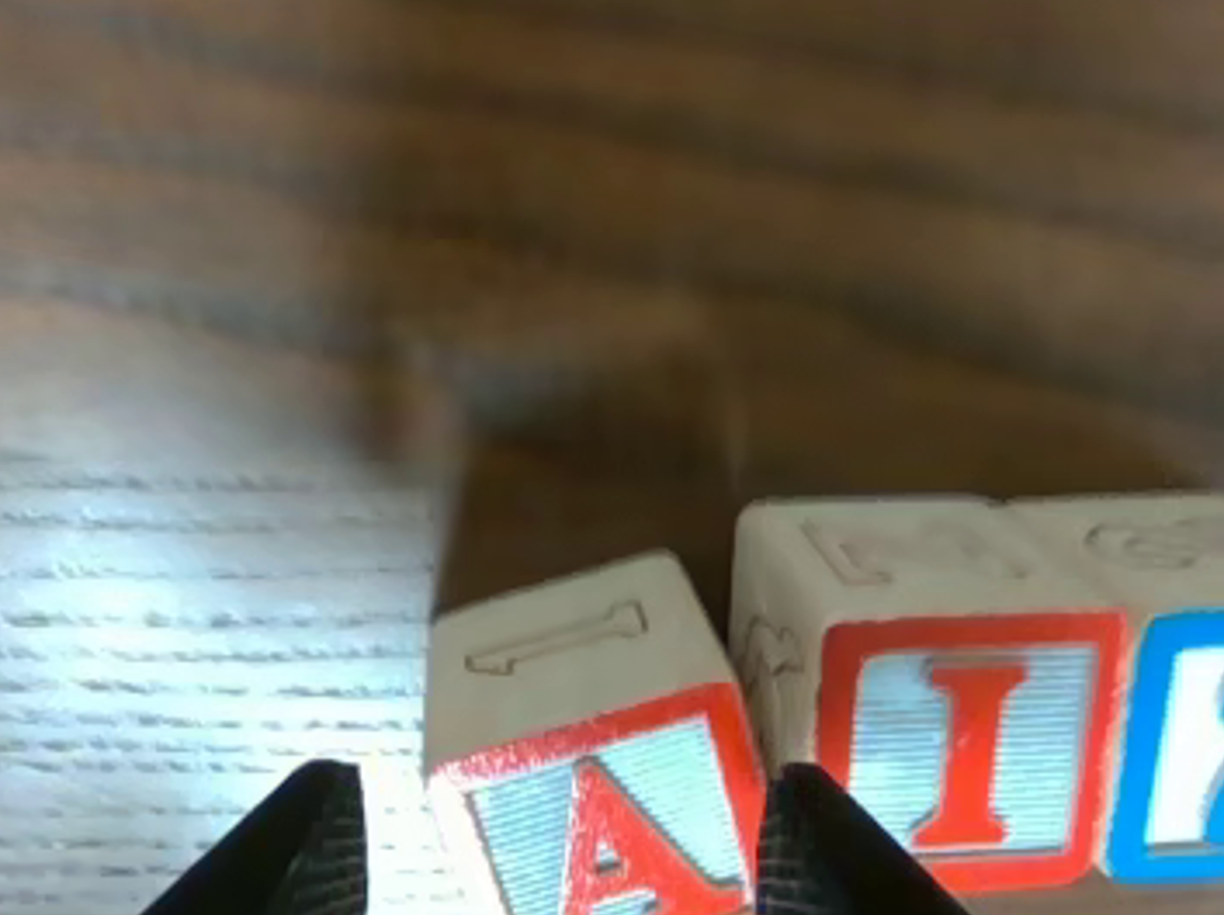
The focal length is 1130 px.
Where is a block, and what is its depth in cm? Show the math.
Location: (587, 733)
Opposite edges: (442, 829), (751, 739)
Size in the image = √((751 - 442)² + (829 - 739)²) = 322 px
Actual size ≈ 2.9 cm
Distance from the camera = focal length × actual size / size in the image = 1130 × 2.9 / 322 = 10.2 cm
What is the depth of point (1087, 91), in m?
0.119
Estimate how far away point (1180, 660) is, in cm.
10.3
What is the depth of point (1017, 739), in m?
0.103
